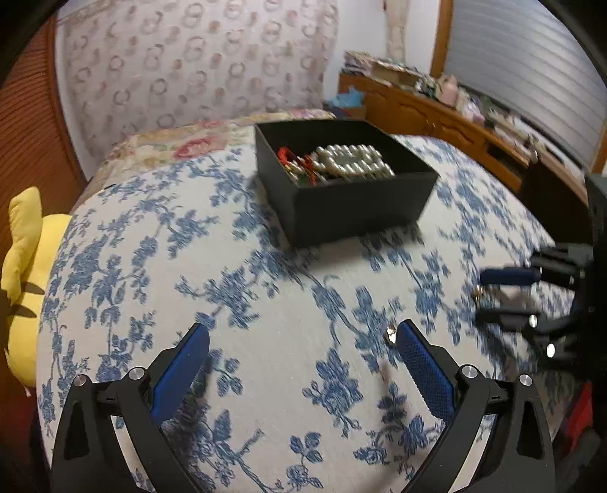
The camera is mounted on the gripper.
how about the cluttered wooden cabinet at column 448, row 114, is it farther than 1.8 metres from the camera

no

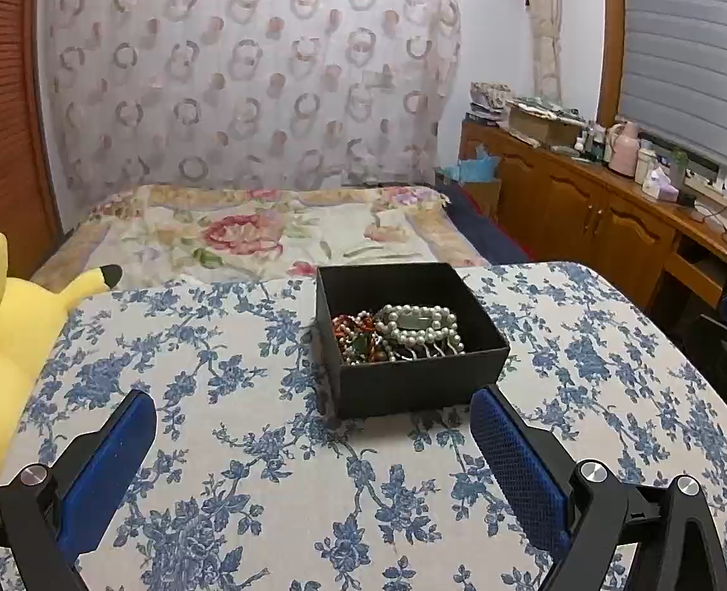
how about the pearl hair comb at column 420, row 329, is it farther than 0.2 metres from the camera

yes

